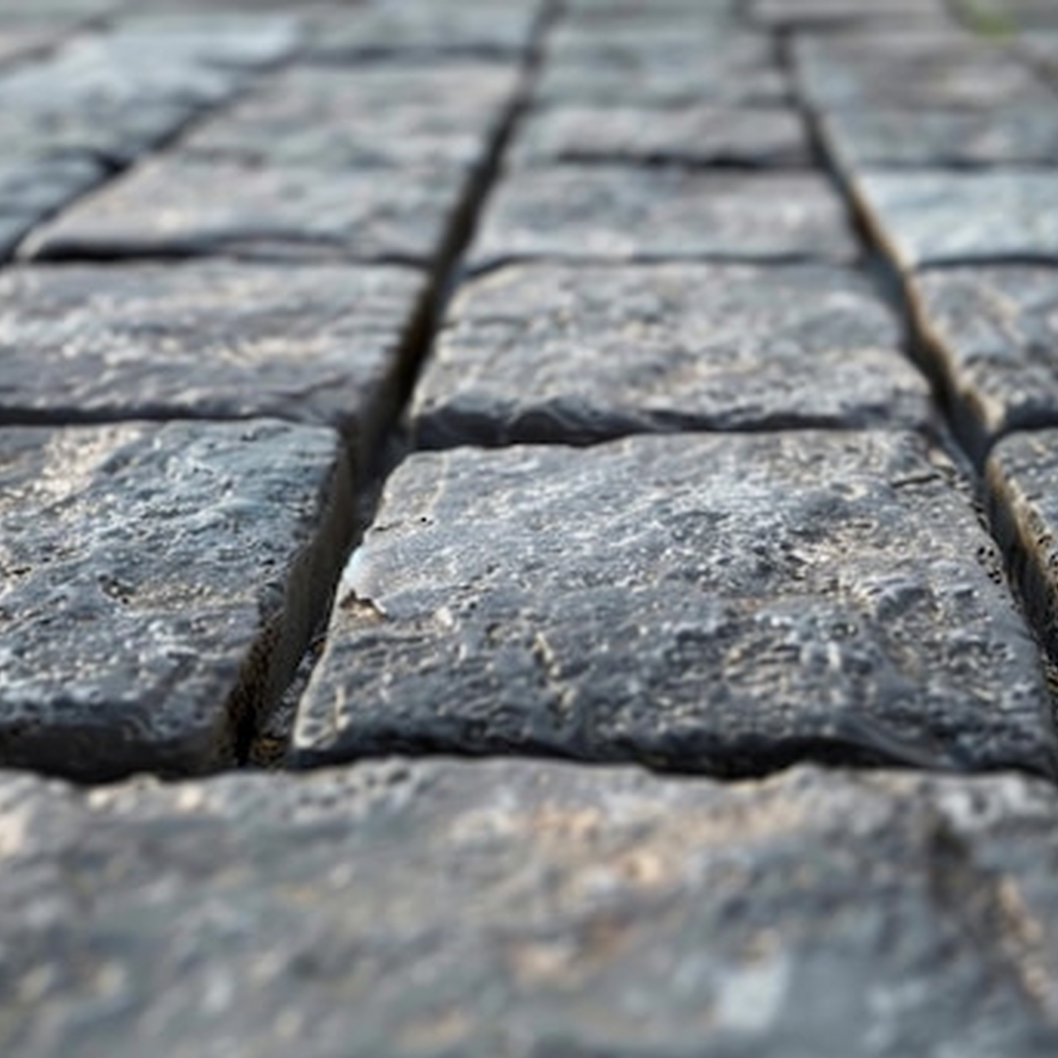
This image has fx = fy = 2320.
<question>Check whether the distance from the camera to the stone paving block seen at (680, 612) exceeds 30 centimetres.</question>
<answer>yes</answer>
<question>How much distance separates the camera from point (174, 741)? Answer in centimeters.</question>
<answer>37.6 centimetres</answer>
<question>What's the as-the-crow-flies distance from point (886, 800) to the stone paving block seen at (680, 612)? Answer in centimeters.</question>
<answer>6.6 centimetres</answer>
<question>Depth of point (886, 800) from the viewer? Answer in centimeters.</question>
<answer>35.5 centimetres</answer>
